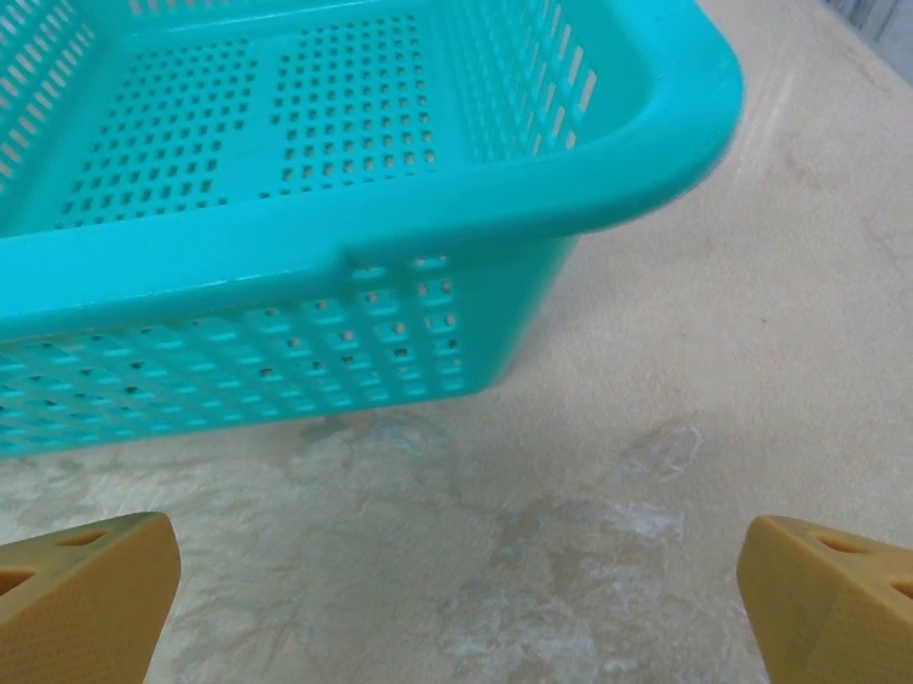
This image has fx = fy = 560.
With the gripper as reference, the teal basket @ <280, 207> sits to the left.
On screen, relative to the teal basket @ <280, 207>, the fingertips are lower.
